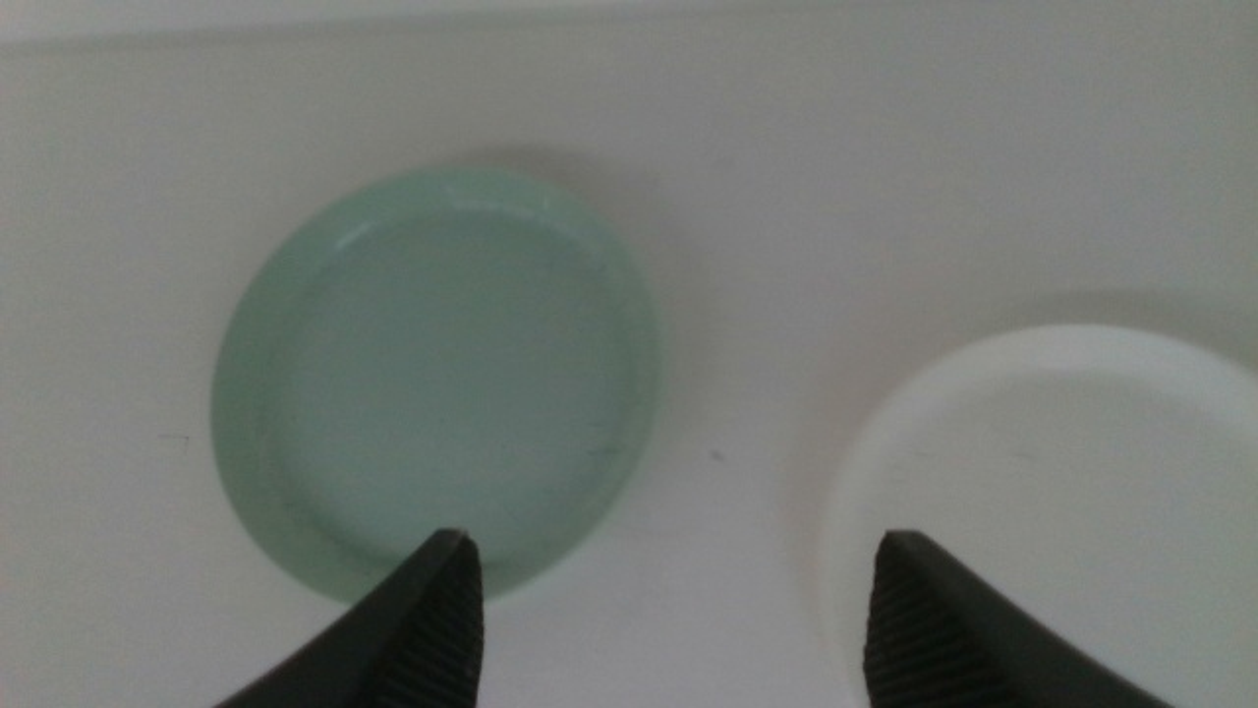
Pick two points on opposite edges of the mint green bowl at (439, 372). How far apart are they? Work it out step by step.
Real size: about 18.8 cm
Opposite edges: (213, 395), (656, 370)
Apparent size = sqrt((656 - 213)^2 + (395 - 370)^2) = 444 px
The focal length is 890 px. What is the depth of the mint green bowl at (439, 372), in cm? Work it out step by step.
Depth = focal length * real size / apparent size = 890 * 18.8 / 444 = 37.7 cm
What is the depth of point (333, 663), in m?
0.082
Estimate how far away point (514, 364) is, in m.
0.370
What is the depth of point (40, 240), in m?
0.435
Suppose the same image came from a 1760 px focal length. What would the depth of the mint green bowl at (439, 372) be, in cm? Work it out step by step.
Depth = focal length * real size / apparent size = 1760 * 18.8 / 444 = 74.5 cm
